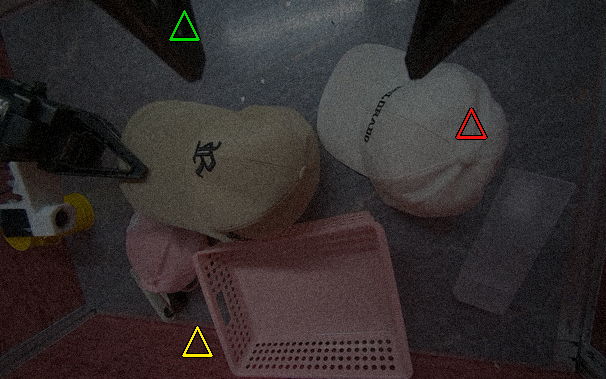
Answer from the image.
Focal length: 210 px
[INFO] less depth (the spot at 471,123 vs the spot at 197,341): the spot at 471,123
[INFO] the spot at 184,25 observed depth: 8.2 centimetres
